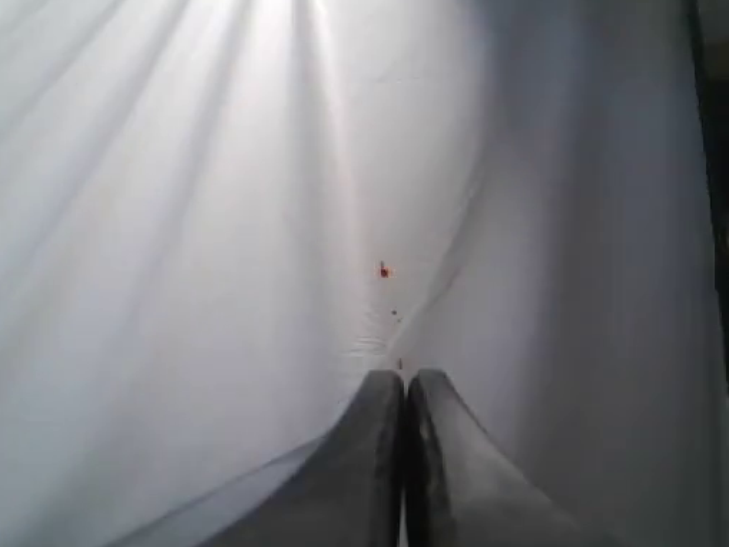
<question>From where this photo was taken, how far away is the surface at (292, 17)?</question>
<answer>100.5 centimetres.</answer>
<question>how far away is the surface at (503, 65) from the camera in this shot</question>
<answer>104.2 centimetres.</answer>
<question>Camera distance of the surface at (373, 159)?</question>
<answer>102.8 centimetres.</answer>
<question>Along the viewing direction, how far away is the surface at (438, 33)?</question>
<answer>102.9 centimetres.</answer>
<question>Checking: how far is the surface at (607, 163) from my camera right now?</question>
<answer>105.5 centimetres.</answer>
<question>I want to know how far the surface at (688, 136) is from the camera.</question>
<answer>104.9 centimetres.</answer>
